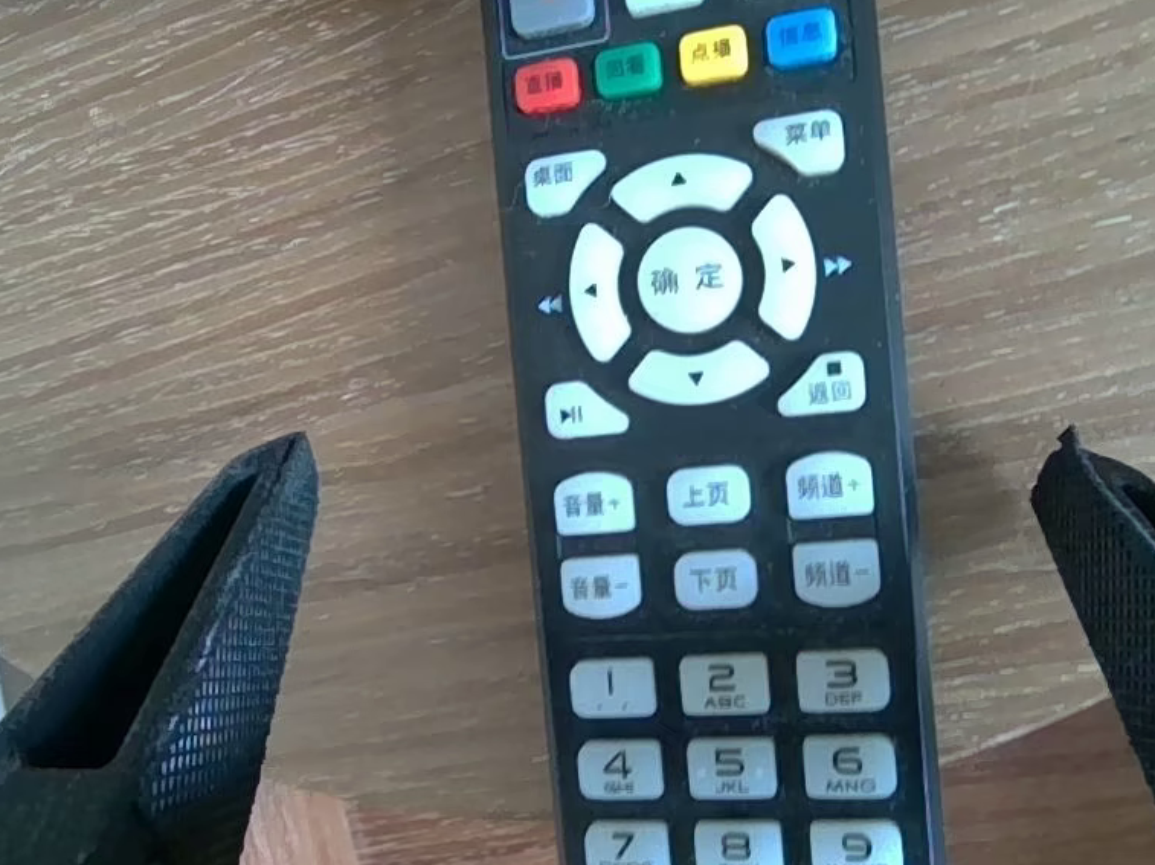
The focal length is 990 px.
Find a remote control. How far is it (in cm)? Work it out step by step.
Position in the image: (690, 145)
Edges: (529, 506), (915, 472)
Size in pixels = √((915 - 529)² + (506 - 472)²) = 387 px
Real size ≈ 4.8 cm
Depth = focal length × real size / size in pixels = 990 × 4.8 / 387 = 12.3 cm
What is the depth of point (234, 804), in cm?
8.7
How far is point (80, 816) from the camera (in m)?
0.067
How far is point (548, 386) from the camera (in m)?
0.128
